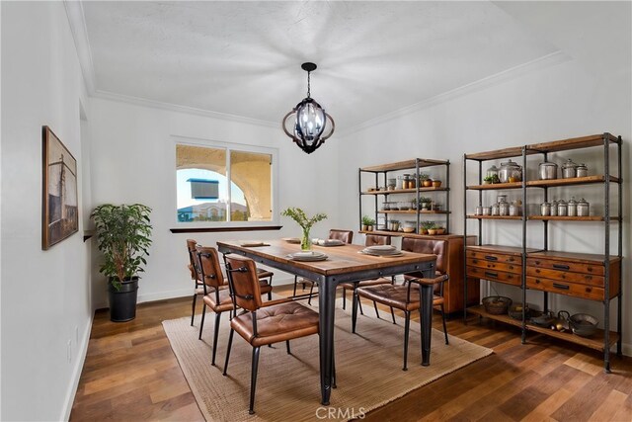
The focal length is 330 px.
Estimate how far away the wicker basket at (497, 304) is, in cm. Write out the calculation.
Opposite edges: (482, 303), (512, 303)
Actual size ≈ 31.5 cm
Size in the image = 512 − 482 = 30 px
Distance from the camera = focal length × actual size / size in the image = 330 × 31.5 / 30 = 346.5 cm
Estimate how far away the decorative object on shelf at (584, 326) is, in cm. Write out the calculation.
Opposite edges: (569, 323), (598, 323)
Actual size ≈ 24.8 cm
Size in the image = 598 − 569 = 29 px
Distance from the camera = focal length × actual size / size in the image = 330 × 24.8 / 29 = 282.2 cm
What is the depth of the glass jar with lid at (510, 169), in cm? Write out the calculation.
Opposite edges: (498, 171), (522, 171)
Actual size ≈ 24.7 cm
Size in the image = 522 − 498 = 24 px
Distance from the camera = focal length × actual size / size in the image = 330 × 24.7 / 24 = 339.6 cm
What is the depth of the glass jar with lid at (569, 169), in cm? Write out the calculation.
Opposite edges: (568, 158), (568, 178)
Actual size ≈ 17.3 cm
Size in the image = 178 − 158 = 20 px
Distance from the camera = focal length × actual size / size in the image = 330 × 17.3 / 20 = 285.4 cm
